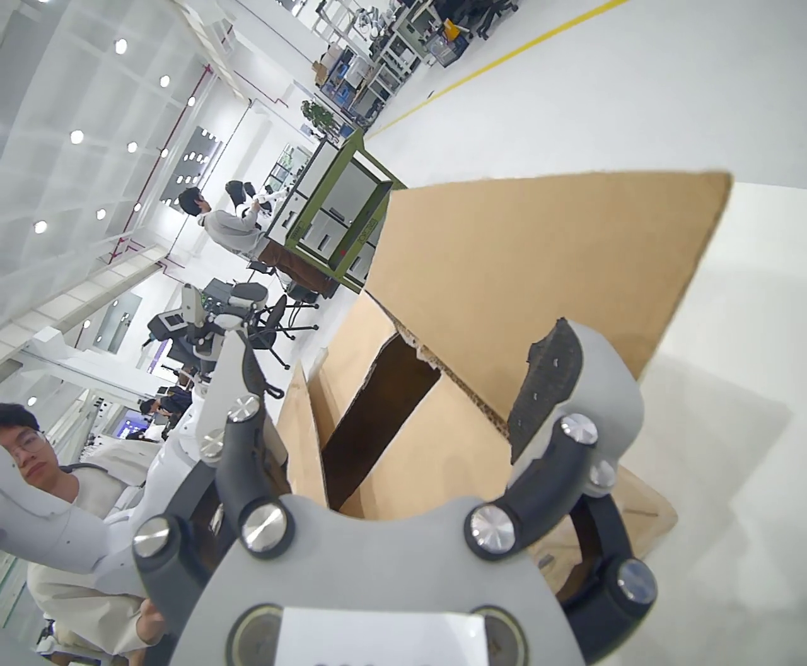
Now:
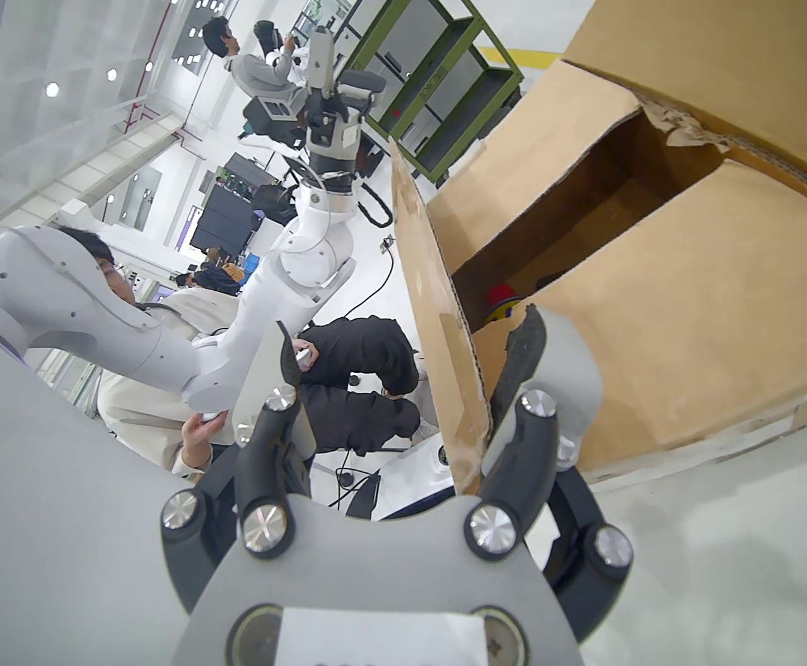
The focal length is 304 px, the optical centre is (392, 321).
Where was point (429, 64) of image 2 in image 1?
[368, 212]
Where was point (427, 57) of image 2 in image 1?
[367, 206]
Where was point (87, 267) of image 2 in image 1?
[4, 464]
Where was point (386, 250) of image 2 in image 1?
hidden
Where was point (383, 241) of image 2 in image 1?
hidden
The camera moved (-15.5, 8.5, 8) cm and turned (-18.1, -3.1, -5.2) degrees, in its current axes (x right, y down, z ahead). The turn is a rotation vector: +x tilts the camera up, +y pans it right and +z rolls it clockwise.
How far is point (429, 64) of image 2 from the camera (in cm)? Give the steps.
In image 1: (368, 212)
Lens distortion: too large to triangulate
Estimated depth ≈ 139.4 cm
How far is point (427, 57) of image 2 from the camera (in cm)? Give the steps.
In image 1: (367, 206)
Lens distortion: too large to triangulate
Estimated depth ≈ 144.2 cm
